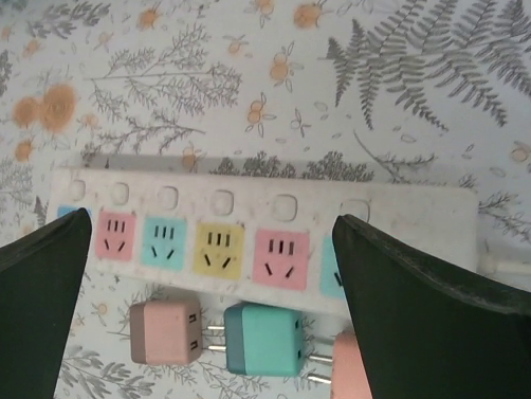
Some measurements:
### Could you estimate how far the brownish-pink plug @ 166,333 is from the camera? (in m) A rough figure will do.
0.28 m

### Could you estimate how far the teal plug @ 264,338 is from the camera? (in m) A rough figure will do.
0.25 m

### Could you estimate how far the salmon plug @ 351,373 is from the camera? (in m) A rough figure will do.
0.23 m

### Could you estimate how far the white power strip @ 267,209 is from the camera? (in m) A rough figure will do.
0.26 m

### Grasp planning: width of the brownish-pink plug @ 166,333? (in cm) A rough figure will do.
5 cm

